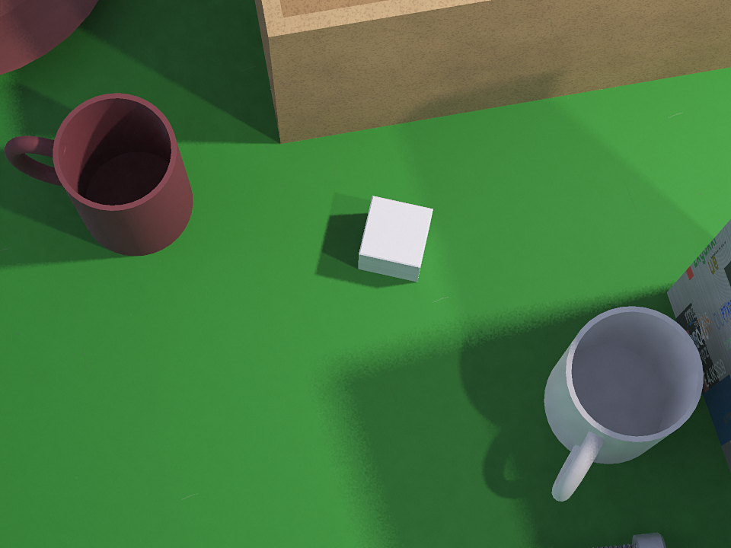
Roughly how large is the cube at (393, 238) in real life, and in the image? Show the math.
Actual span ≈ 4.6 cm
Opposite edges: (386, 275), (402, 202)
Apparent span = √((402 - 386)² + (275 - 202)²) = 75 px
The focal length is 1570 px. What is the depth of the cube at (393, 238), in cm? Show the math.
Distance from the camera = focal length · actual span / apparent span = 1570 · 4.6 / 75 = 96.3 cm
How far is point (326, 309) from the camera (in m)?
0.95
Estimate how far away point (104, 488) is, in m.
0.92
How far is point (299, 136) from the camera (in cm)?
96.6
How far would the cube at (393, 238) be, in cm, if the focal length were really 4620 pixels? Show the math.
Distance from the camera = focal length · actual span / apparent span = 4620 · 4.6 / 75 = 283.4 cm
